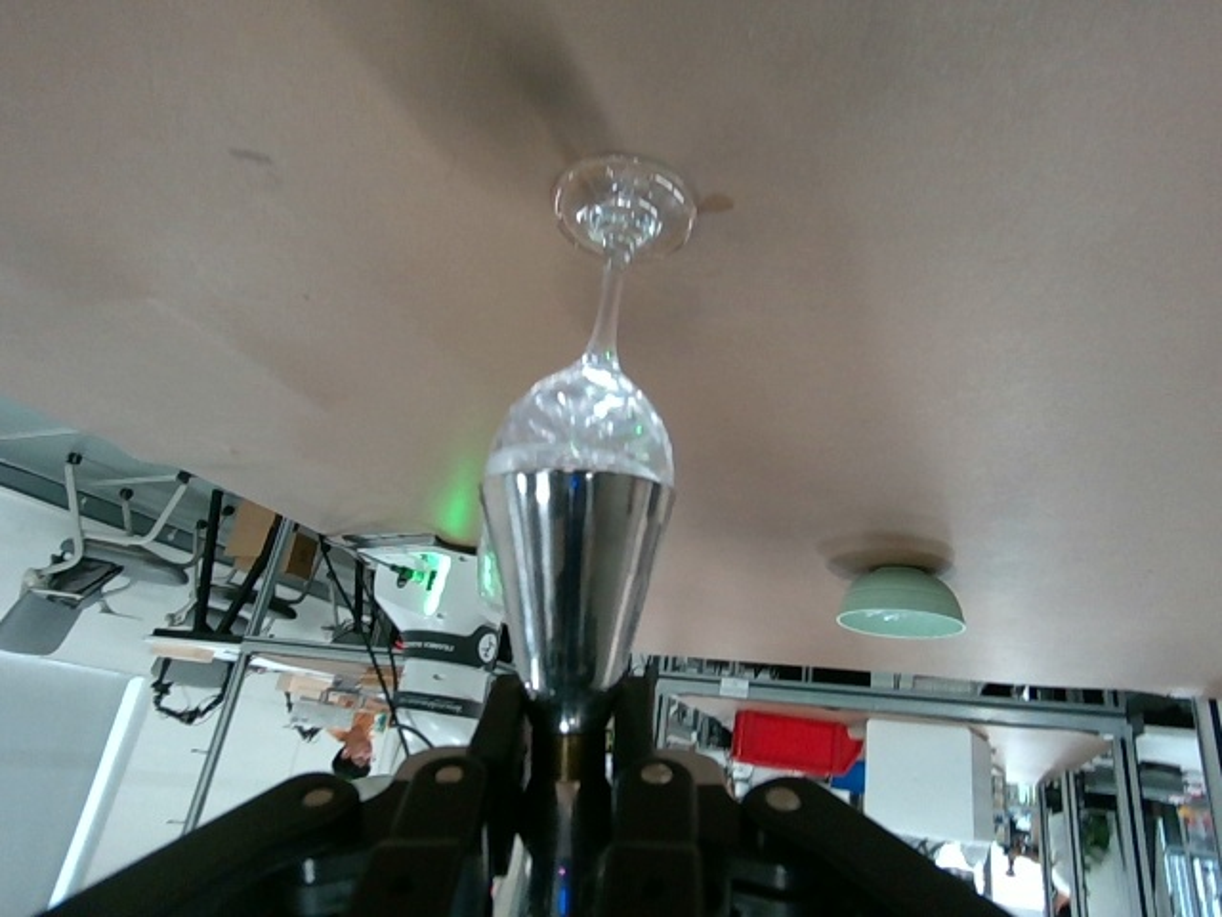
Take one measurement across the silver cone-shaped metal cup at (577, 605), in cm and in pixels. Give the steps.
True size ≈ 5.0 cm
Edge pixels: (577, 472), (577, 732)
Apparent size = 732 - 472 = 260 px
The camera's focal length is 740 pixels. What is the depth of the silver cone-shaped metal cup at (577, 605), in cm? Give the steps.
Distance = focal length × true size / apparent size = 740 × 5.0 / 260 = 14.2 cm
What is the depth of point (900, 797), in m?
1.94
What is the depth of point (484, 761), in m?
0.12
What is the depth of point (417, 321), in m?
0.47
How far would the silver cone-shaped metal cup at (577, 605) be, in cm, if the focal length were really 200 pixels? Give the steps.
Distance = focal length × true size / apparent size = 200 × 5.0 / 260 = 3.8 cm
